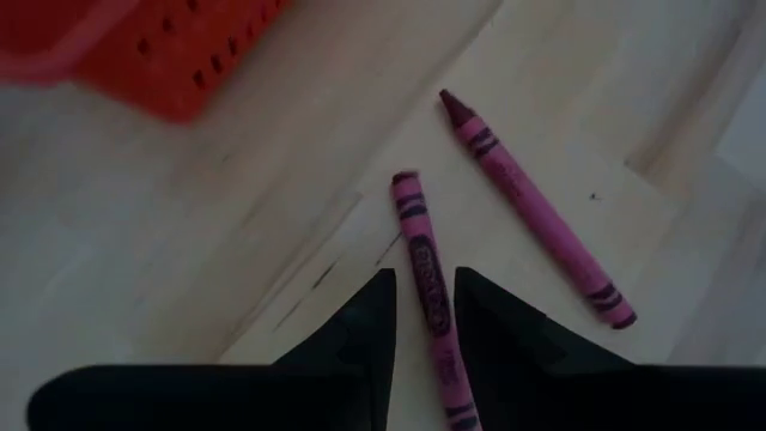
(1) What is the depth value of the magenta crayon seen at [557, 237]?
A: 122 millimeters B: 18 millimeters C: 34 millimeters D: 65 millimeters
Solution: A
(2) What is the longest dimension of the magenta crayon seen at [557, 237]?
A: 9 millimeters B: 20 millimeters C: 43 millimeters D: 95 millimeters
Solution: D
